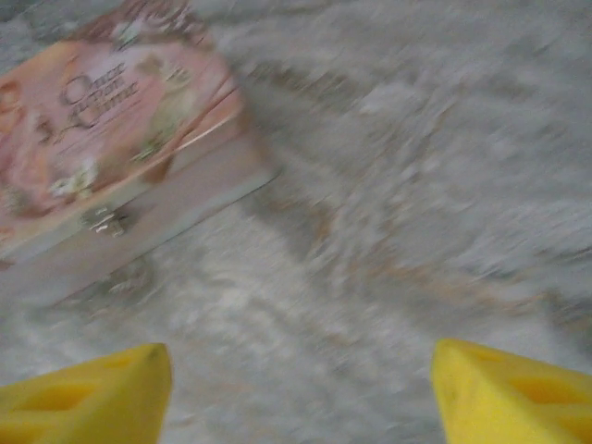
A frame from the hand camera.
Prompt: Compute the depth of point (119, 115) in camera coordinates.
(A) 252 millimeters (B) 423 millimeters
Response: A

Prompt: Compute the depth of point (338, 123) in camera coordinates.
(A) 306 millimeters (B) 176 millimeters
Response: A

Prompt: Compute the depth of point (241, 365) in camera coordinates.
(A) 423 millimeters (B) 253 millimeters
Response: B

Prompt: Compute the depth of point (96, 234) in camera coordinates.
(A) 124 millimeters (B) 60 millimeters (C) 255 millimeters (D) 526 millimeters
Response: C

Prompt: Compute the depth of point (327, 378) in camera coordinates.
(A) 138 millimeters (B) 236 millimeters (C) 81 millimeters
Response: B

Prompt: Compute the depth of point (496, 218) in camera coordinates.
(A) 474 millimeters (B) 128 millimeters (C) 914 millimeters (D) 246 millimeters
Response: D

